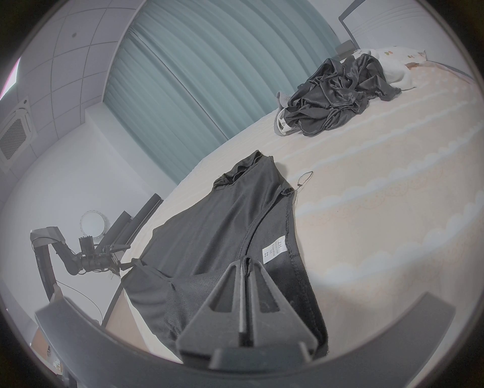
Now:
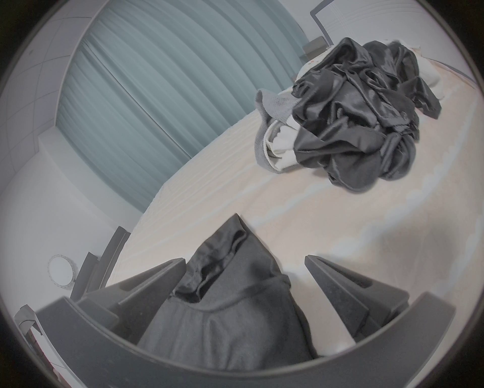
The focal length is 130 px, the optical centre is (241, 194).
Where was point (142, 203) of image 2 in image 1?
[178, 177]
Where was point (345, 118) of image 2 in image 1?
[307, 104]
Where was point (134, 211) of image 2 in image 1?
[171, 183]
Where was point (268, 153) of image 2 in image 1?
[279, 125]
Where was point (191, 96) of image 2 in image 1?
[233, 86]
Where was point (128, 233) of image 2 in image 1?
[162, 200]
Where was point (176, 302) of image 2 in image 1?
[219, 189]
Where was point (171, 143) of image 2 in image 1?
[212, 125]
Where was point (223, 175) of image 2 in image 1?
[254, 142]
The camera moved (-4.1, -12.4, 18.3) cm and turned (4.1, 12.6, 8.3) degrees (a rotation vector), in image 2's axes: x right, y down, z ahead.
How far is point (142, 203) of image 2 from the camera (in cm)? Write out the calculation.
Same point in image 1: (178, 177)
Lens distortion: too large to triangulate
Depth ≈ 202.3 cm
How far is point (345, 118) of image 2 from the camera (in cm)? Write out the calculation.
Same point in image 1: (307, 104)
Lens distortion: too large to triangulate
Depth ≈ 9.7 cm
